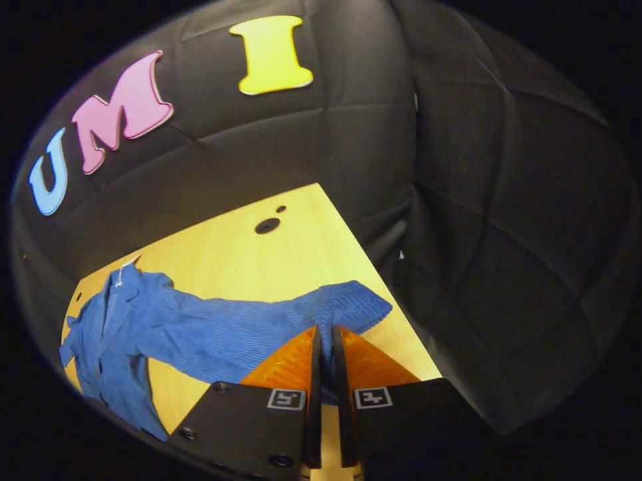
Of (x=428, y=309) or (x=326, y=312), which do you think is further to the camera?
(x=428, y=309)

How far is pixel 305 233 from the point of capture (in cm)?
37.0

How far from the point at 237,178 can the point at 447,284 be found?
728 millimetres

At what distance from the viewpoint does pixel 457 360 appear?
597mm

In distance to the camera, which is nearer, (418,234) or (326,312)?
(326,312)

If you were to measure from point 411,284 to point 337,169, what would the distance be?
0.622 m

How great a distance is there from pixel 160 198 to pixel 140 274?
0.240 metres

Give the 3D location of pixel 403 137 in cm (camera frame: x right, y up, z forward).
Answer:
(23.2, 33.4, 50.9)

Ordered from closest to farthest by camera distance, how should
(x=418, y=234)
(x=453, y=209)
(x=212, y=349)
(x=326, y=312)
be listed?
(x=326, y=312), (x=212, y=349), (x=453, y=209), (x=418, y=234)

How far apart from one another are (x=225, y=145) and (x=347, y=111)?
30.2 cm

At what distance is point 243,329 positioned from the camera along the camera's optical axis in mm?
207

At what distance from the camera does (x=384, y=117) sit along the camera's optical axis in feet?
1.506

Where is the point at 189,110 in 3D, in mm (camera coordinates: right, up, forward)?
(-292, 332, 321)

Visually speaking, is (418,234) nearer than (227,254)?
No

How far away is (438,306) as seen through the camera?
0.687 m

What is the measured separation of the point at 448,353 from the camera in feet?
2.143

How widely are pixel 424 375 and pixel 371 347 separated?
0.315 ft

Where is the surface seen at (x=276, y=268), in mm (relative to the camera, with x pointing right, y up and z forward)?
(-66, -47, 308)

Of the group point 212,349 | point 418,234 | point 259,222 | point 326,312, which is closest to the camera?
point 326,312

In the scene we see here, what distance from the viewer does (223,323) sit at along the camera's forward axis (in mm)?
216

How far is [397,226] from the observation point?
746 mm

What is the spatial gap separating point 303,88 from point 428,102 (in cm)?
32.2

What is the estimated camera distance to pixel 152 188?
0.414 meters
